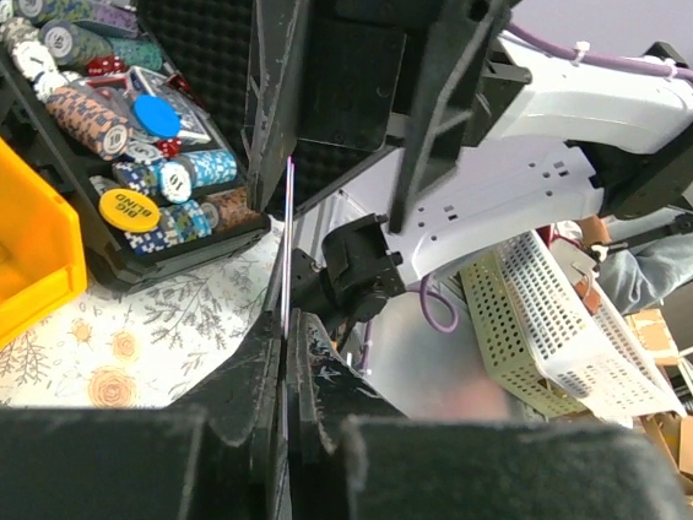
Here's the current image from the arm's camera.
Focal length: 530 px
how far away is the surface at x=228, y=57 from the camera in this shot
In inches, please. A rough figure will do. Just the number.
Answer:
24
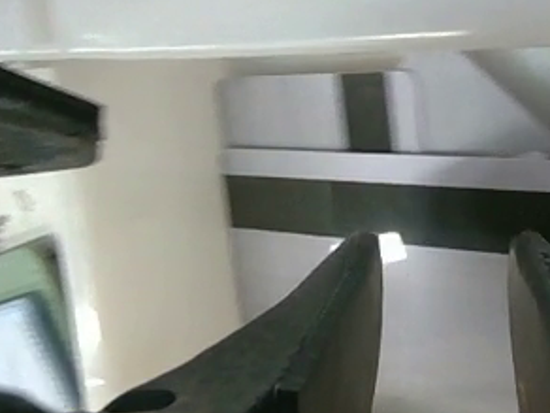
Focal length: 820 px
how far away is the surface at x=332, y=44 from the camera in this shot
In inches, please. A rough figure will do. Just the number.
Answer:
3
